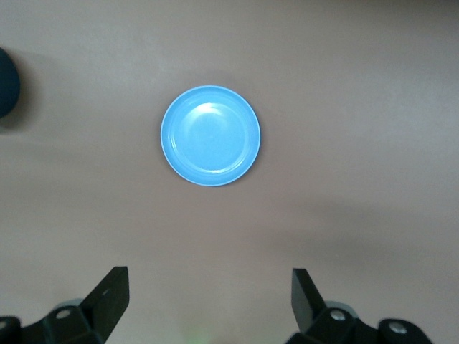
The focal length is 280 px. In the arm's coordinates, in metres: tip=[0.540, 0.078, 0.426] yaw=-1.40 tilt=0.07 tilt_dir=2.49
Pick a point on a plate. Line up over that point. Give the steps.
Plate: at (211, 136)
Going straight down, the gripper lands at: (233, 169)
Error right in the image ≈ -0.046 m
Error up in the image ≈ 0.068 m
Image right, in the arm's axes = (cos(yaw), sin(yaw)) = (cos(-1.40), sin(-1.40)) = (0.170, -0.985)
Image up, in the arm's axes = (-sin(yaw), cos(yaw)) = (0.985, 0.170)
Move = error right × image right + error up × image up = -0.046 × (0.170, -0.985) + 0.068 × (0.985, 0.170) = (0.059, 0.057) m
New position = tip + move = (0.540, 0.078) + (0.059, 0.057) = (0.599, 0.135) m
Distance to move = √(0.059² + 0.057²) = 0.082 m
Already lined up (within 0.02 m)? 0.082 ≥ 0.02, so no
